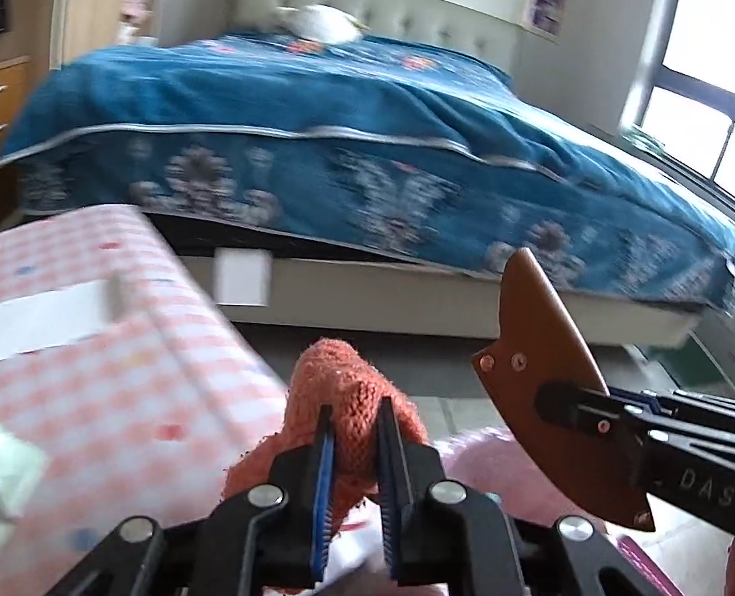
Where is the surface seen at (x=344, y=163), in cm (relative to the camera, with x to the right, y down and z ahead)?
(-3.2, -19.3, 56.6)

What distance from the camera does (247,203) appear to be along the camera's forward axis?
0.58m

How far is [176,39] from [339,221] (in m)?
2.26

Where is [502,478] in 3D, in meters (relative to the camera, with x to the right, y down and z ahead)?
(0.184, 0.242, 0.498)

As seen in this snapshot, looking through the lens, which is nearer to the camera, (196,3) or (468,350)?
(468,350)

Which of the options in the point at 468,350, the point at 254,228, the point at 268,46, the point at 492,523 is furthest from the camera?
the point at 268,46

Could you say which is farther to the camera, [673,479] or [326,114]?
[326,114]

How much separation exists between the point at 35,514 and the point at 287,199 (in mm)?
518

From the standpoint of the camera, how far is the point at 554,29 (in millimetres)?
2275

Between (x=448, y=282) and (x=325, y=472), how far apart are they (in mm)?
700

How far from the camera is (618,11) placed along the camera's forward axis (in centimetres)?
177.5

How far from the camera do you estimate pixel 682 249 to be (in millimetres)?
763

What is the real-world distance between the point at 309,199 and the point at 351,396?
0.51 meters

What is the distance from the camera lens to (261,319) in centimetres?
74.1

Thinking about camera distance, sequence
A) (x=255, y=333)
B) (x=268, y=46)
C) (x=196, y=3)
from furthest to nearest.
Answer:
1. (x=196, y=3)
2. (x=268, y=46)
3. (x=255, y=333)

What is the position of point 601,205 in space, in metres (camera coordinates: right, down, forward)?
(0.434, -0.175, 0.666)

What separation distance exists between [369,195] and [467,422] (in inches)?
20.78

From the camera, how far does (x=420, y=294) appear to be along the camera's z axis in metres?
0.77

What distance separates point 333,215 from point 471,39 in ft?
7.45

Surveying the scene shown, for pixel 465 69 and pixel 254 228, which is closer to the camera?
pixel 254 228

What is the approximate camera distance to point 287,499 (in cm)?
7.5

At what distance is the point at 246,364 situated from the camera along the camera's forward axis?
0.990 feet

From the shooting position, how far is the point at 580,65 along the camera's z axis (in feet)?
7.22
